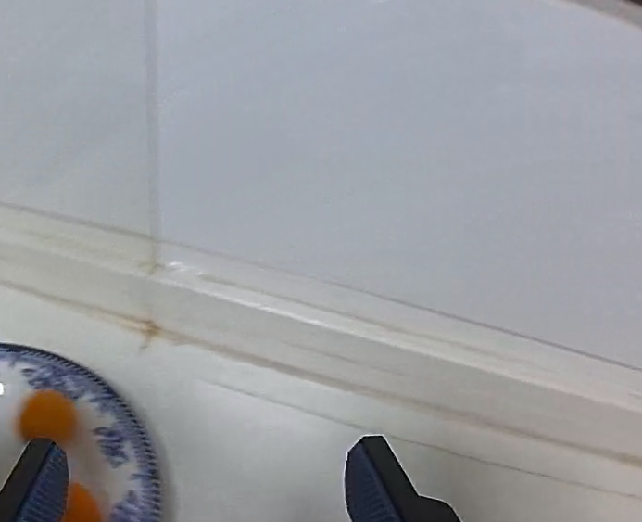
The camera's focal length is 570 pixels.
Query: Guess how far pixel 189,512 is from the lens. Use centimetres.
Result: 26.5 cm
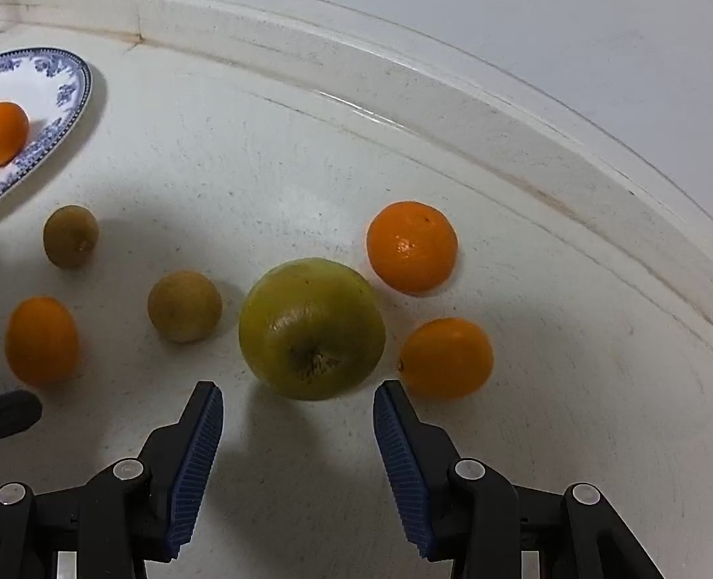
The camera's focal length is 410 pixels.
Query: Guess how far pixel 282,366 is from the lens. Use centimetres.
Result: 12.4 cm
